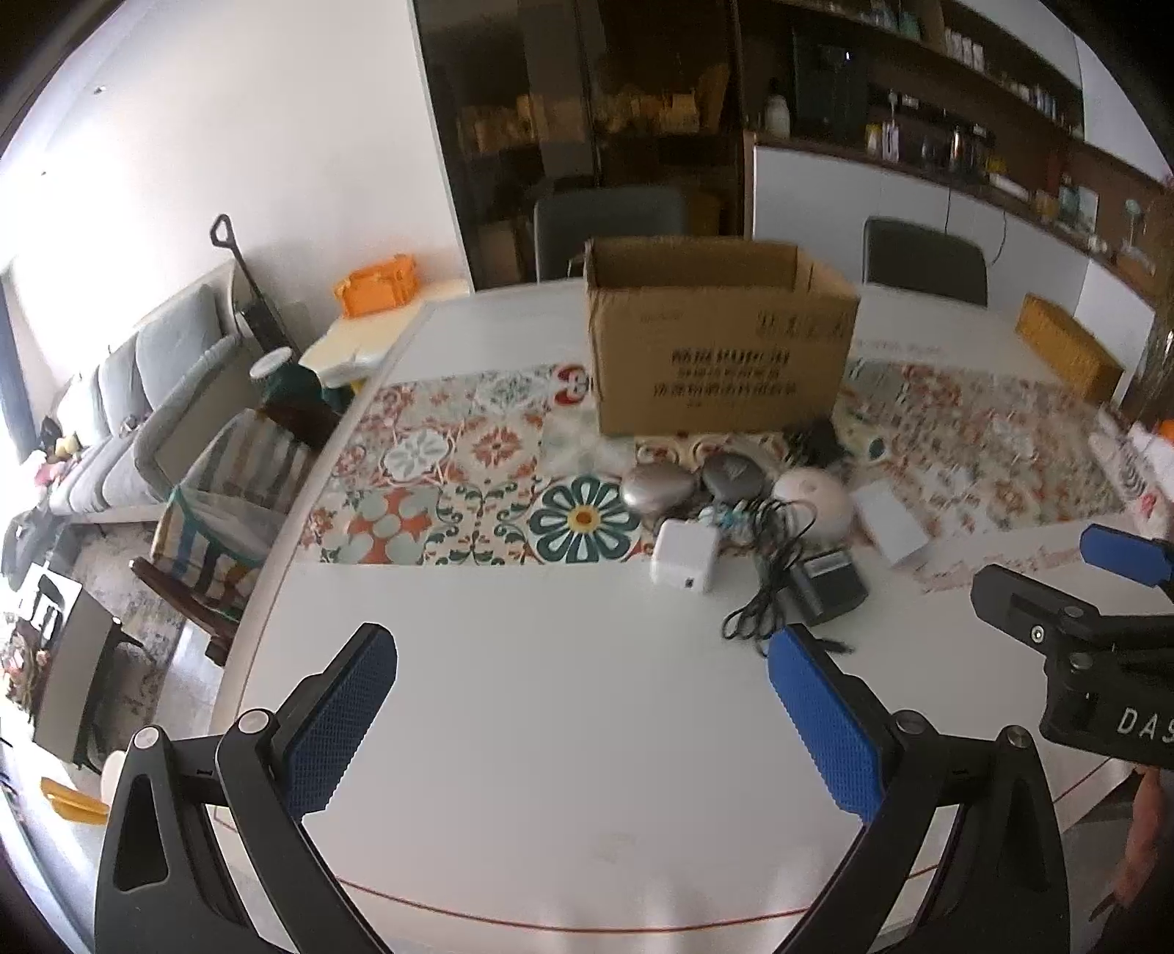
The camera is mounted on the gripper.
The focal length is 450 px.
Query: Please work out how wide the small white cube adapter seen at (687, 555) is. Give it in centimeters. Round it. Return JSON.
Result: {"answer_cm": 4}
Query: Which is nearest the camera out of the open cardboard box seen at (720, 338) and the white table seen at (551, 734)? Return JSON.
Result: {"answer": "white table"}
Query: Is the black power adapter seen at (826, 585) or the armchair seen at (213, 507) the nearer one? Return JSON.
Result: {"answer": "black power adapter"}
